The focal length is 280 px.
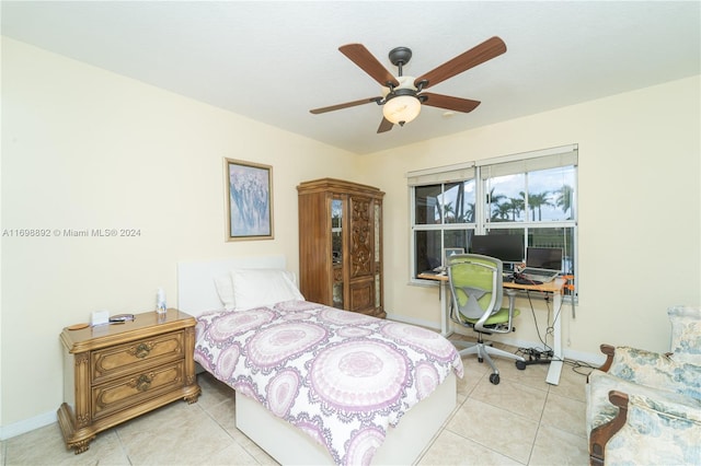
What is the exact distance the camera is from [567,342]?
295 cm

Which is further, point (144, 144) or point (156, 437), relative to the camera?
point (144, 144)

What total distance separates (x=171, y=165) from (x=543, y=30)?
297 centimetres

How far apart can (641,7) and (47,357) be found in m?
4.30

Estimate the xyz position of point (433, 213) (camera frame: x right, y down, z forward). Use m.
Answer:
(1.16, -0.27, 3.97)

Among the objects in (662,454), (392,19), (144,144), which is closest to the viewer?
(662,454)

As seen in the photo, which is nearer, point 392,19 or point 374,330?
point 392,19

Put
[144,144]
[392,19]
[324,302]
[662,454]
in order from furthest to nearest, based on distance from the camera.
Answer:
[324,302] > [144,144] > [392,19] > [662,454]

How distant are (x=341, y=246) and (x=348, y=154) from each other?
1.68 m

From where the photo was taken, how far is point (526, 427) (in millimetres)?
1894

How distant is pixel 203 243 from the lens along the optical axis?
272 cm

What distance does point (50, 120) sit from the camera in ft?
6.42

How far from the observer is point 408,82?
5.75 feet

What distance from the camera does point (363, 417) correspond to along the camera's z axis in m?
1.26

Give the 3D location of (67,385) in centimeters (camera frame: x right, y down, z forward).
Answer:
(-192, 104, 193)

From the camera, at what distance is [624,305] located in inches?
105

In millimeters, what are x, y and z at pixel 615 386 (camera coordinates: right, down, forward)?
(1476, 859, 1582)

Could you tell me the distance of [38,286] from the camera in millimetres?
1910

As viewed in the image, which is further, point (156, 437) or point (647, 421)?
point (156, 437)

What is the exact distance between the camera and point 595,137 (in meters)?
2.75

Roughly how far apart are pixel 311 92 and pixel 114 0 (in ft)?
4.45

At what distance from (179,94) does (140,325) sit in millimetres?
1987

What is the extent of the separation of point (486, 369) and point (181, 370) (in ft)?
8.75
